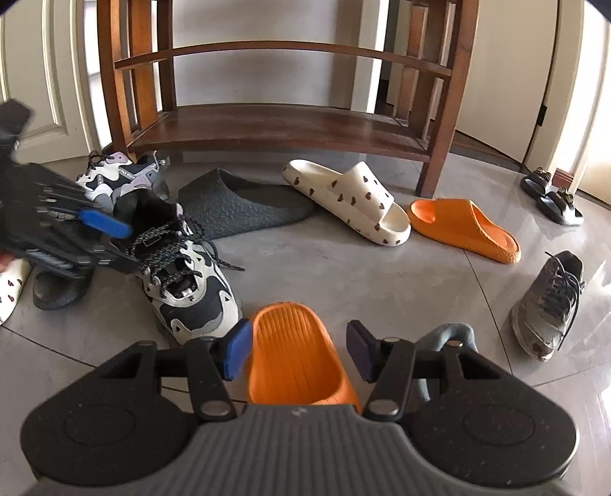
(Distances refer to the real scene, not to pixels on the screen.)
| the spot at column 444, row 326–the spot at column 405, row 301 distance | 13.4 centimetres |
| the spot at column 196, row 216 depth | 39.9 centimetres |
| range to the spot at column 253, row 58 | 65.9 centimetres |
